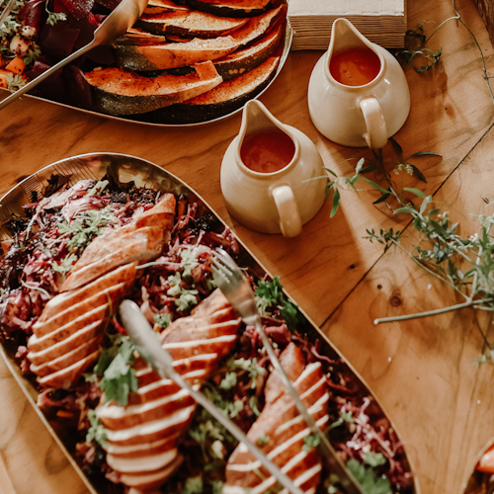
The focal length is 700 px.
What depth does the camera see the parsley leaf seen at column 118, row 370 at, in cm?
53.1 centimeters.
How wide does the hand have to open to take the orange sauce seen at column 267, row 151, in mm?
47 millimeters.
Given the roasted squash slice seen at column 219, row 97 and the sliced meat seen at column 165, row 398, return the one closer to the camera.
The sliced meat.
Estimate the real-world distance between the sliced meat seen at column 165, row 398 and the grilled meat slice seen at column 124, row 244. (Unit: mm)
135 millimeters.
